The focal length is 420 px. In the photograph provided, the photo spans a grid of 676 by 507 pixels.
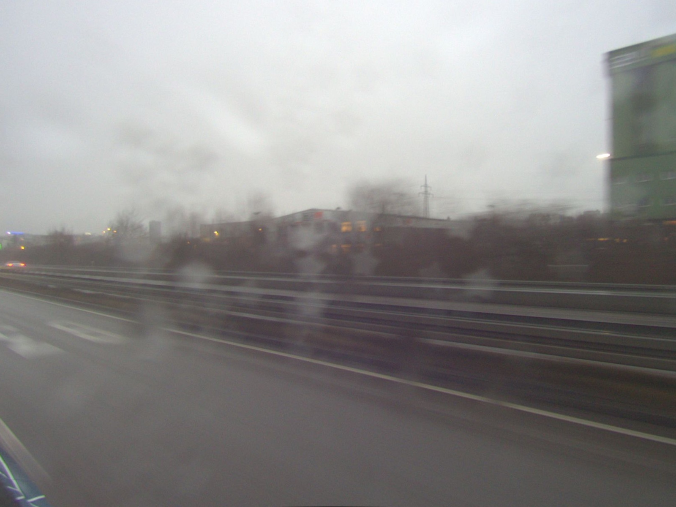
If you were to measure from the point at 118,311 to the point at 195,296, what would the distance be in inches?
165

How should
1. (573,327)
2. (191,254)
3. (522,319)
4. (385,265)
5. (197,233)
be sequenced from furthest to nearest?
1. (191,254)
2. (197,233)
3. (385,265)
4. (522,319)
5. (573,327)

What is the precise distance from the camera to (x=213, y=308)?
9.81 meters

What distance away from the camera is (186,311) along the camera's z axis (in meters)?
12.1

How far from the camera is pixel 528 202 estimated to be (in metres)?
21.9

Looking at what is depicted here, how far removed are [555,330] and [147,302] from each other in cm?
1125

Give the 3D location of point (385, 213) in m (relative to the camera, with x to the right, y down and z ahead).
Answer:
(3.12, -2.51, 27.52)

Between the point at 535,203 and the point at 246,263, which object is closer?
the point at 535,203

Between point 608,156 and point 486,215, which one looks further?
point 608,156

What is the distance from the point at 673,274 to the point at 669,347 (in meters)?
14.4

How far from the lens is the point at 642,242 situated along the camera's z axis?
1684 centimetres

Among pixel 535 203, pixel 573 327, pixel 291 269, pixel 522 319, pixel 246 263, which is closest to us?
pixel 573 327

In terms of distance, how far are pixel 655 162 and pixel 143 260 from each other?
60.3 m

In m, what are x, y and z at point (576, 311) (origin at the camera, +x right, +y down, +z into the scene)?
(2.85, 0.67, 5.05)

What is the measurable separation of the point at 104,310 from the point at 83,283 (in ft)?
17.7

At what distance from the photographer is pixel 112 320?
1117cm

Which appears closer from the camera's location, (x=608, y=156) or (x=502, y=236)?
(x=502, y=236)

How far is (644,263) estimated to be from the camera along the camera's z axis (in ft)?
53.2

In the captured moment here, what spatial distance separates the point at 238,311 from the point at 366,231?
17888 millimetres

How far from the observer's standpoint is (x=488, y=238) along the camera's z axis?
2008 centimetres

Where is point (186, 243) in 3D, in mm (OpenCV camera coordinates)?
(-15933, -1047, 44392)

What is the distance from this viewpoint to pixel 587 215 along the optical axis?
73.8ft

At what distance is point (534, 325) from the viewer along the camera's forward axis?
5.72 metres
